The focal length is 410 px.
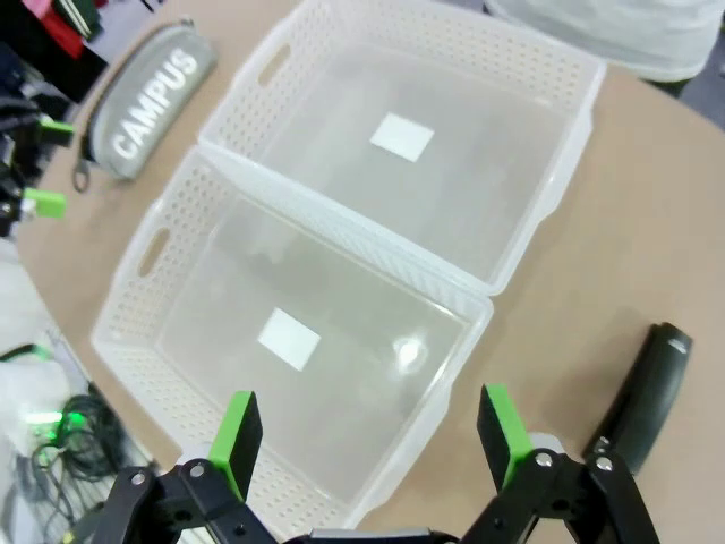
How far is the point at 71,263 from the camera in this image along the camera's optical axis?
1.532ft

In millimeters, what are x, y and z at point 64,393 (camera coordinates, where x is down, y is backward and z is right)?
(203, -570, -530)

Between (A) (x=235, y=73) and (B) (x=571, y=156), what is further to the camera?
(A) (x=235, y=73)

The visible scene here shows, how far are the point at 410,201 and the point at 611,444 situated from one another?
249mm

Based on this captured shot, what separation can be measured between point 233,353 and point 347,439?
131mm

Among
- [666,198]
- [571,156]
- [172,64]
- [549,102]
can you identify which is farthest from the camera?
[172,64]

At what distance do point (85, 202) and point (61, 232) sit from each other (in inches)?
2.60

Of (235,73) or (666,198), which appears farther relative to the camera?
(235,73)

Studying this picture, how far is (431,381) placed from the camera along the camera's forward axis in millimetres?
309

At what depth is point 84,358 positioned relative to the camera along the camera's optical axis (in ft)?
1.396

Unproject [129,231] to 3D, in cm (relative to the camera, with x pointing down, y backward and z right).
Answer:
(-5.7, -44.1, -28.3)

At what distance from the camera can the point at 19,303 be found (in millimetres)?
1307

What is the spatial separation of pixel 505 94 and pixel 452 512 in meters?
0.366

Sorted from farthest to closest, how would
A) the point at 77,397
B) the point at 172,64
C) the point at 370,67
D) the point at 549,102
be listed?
the point at 77,397 → the point at 172,64 → the point at 370,67 → the point at 549,102

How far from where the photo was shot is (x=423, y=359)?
0.314 metres

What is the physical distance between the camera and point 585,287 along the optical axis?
0.956 feet

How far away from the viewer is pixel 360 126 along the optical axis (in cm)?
37.5

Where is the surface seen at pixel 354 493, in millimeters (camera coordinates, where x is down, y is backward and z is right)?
(176, -305, -8)

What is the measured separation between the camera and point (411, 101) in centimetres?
36.5

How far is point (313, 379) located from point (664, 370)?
27.5cm

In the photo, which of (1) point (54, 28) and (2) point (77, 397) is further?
(1) point (54, 28)

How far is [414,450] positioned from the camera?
0.766 ft

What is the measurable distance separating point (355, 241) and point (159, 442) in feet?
0.961
